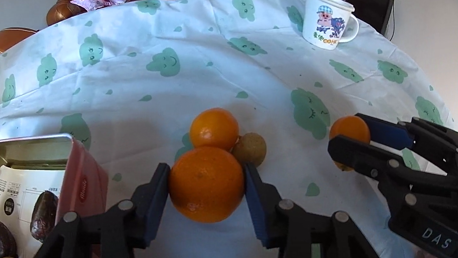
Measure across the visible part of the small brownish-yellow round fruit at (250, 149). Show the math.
True size ≈ 2.3 cm
Endpoints: (237, 141), (264, 158)
Apparent size = √((264 - 237)² + (158 - 141)²) = 32 px
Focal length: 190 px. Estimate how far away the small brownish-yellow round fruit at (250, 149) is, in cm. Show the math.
Distance from the camera = focal length · true size / apparent size = 190 · 2.3 / 32 = 13.7 cm
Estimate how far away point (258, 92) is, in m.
0.20
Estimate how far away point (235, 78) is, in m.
0.22
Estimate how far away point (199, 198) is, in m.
0.10
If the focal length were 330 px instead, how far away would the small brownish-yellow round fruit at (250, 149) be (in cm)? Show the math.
Distance from the camera = focal length · true size / apparent size = 330 · 2.3 / 32 = 23.7 cm
